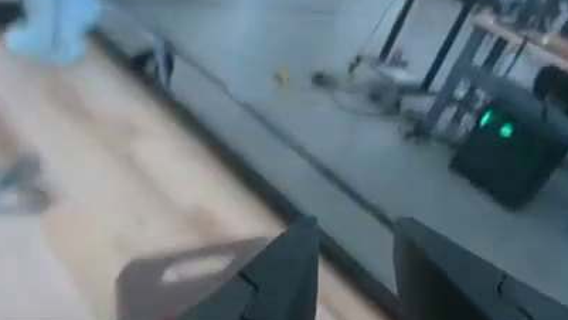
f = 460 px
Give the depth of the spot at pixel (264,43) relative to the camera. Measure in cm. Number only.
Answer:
358.6
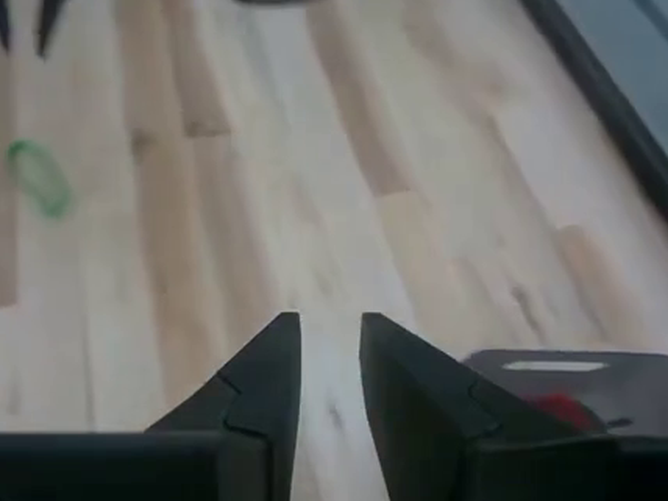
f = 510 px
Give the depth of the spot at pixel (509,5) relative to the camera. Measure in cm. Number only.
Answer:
52.8
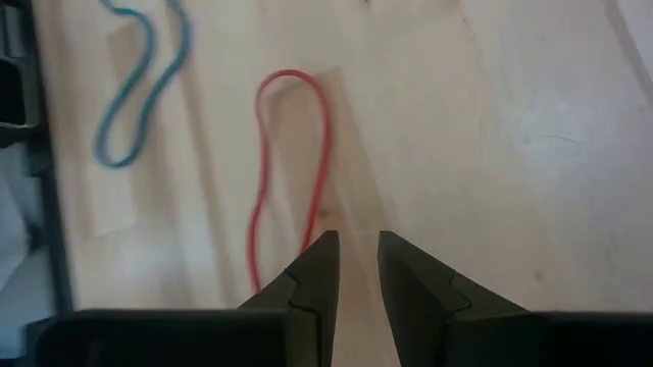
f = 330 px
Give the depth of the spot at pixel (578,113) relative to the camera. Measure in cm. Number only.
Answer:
11.1
